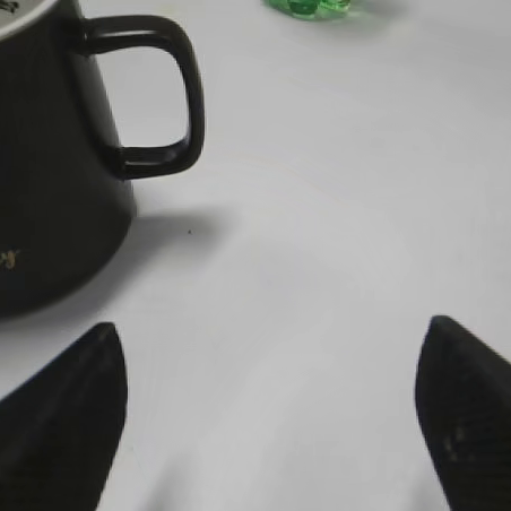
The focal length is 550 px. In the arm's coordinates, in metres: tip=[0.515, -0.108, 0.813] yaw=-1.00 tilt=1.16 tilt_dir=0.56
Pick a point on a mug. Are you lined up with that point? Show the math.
Mug: at (7, 192)
Spot straight below the gripper: (269, 450)
Offset right in the image ≈ -0.071 m
Offset up in the image ≈ 0.052 m
Image right, in the arm's axes = (cos(yaw), sin(yaw)) = (cos(-1.00), sin(-1.00)) = (0.540, -0.841)
Image up, in the arm's axes = (-sin(yaw), cos(yaw)) = (0.841, 0.540)
Move = offset right × image right + offset up × image up = -0.071 × (0.540, -0.841) + 0.052 × (0.841, 0.540) = (0.005, 0.088) m
New position = tip + move = (0.515, -0.108) + (0.005, 0.088) = (0.520, -0.020) m
Length of the move = √(0.005² + 0.088²) = 0.088 m
Lined up (within 0.02 m)? 0.088 ≥ 0.02, so no
